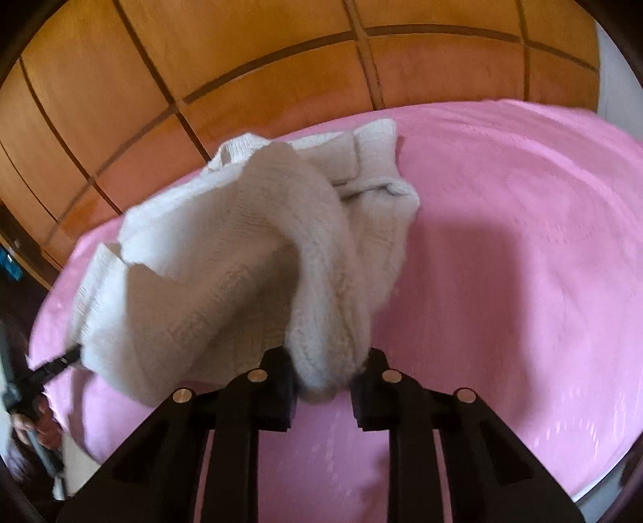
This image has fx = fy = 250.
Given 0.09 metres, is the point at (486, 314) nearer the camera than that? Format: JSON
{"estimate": false}
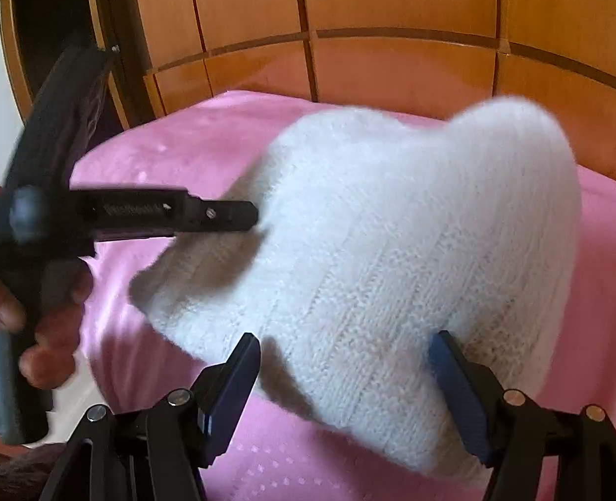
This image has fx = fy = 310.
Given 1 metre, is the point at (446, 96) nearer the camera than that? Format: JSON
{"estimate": true}
